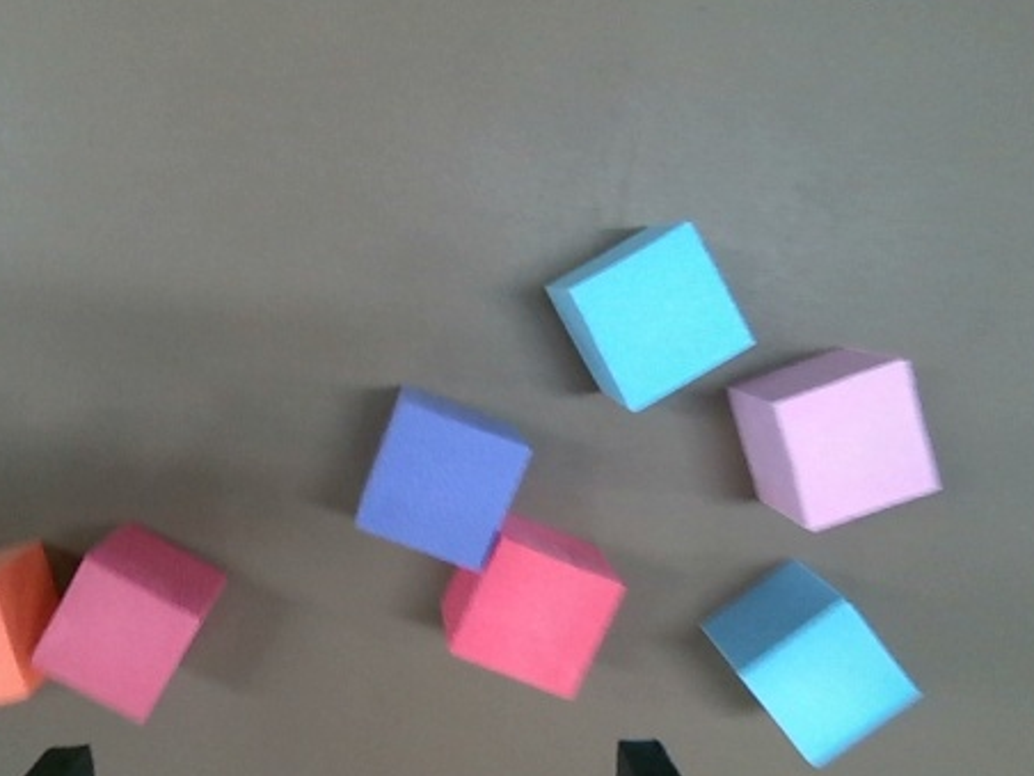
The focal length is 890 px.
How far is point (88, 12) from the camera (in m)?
0.405
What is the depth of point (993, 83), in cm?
40.6
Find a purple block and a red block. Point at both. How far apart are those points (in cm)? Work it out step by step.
Purple block: pixel (833, 433), depth ≈ 38.0 cm
Red block: pixel (529, 616), depth ≈ 39.6 cm
Difference across the image ≈ 15.3 cm
Depth difference = 39.6 - 38.0 = 1.6 cm
Distance = sqrt(difference across the image^2 + depth difference^2) = sqrt(15.3^2 + 1.6^2) = 15.4 cm
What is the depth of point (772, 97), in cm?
40.8
